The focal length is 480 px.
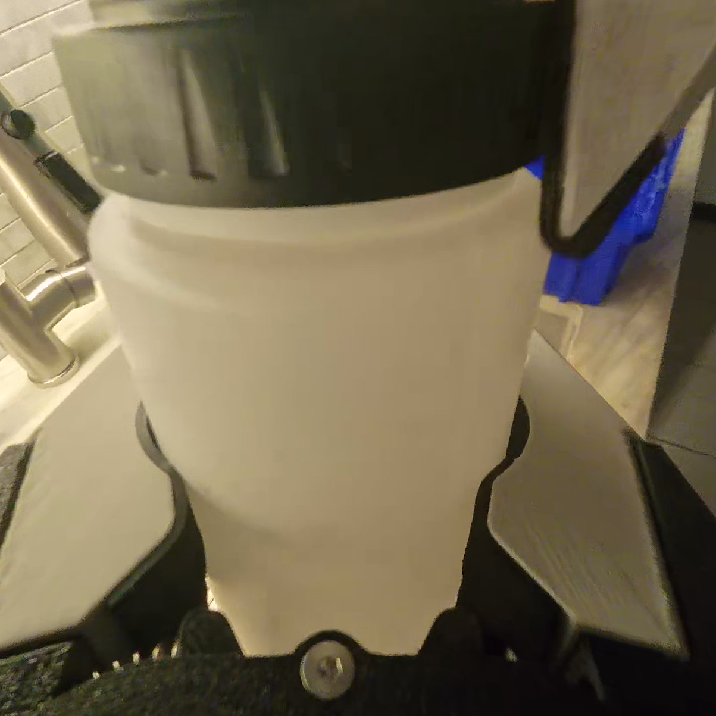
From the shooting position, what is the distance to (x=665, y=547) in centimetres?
7.0

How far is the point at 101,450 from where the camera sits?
84 mm

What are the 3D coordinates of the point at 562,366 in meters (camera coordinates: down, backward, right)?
(0.002, -0.110, 0.046)

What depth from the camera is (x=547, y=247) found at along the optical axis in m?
0.06

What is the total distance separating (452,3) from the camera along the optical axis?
0.140 ft

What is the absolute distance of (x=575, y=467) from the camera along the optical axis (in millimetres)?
83

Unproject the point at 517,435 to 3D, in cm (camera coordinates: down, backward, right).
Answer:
(1.6, -9.8, 3.2)

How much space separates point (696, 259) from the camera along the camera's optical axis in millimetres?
1734

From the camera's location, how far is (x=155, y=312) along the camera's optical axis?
5.7 centimetres

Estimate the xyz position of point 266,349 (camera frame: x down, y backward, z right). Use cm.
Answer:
(-0.1, -5.5, -1.1)

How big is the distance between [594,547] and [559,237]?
45 mm

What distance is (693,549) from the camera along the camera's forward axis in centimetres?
7.0

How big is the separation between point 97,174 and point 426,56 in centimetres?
4.0

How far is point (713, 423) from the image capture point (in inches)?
52.01

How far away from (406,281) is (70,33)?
42 mm

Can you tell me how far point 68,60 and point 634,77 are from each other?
2.35 inches
